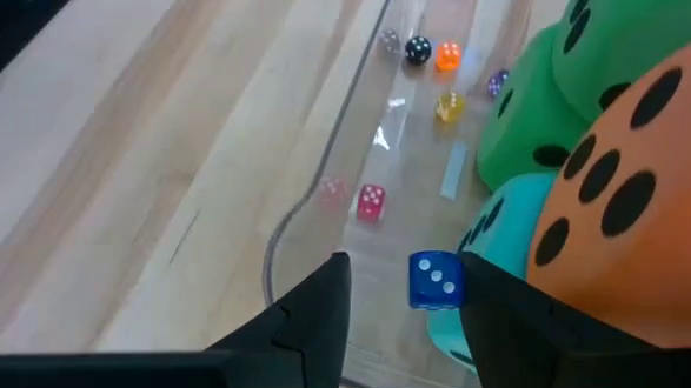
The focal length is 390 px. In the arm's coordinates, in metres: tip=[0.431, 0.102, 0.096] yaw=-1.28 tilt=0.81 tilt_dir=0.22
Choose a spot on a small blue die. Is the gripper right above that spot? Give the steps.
Small blue die: at (434, 280)
Spot straight below the gripper: (410, 277)
Gap right in the picture ~ 0.004 m
Gap up in the picture ~ -0.005 m
Picture right, in the arm's axes = (cos(yaw), sin(yaw)) = (cos(-1.28), sin(-1.28)) = (0.287, -0.958)
Picture up, in the arm's axes = (-sin(yaw), cos(yaw)) = (0.958, 0.287)
Move = gap right * picture right + gap up * picture up = 0.004 * (0.287, -0.958) + (-0.005) * (0.958, 0.287) = (-0.004, -0.005) m
New position = tip + move = (0.431, 0.102) + (-0.004, -0.005) = (0.427, 0.097) m
Length of the move = sqrt((-0.004)**2 + (-0.005)**2) = 0.006 m
Lined up (within 0.02 m)? 0.006 < 0.02, so yes
